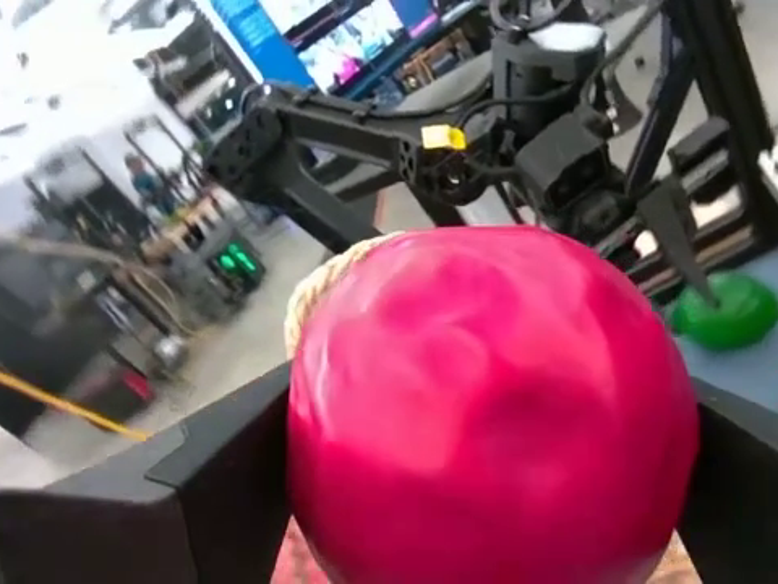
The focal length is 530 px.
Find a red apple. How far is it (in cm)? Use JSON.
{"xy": [491, 398], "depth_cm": 6.7}
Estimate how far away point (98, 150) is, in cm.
425.1
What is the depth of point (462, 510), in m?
0.067
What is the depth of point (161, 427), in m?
3.729
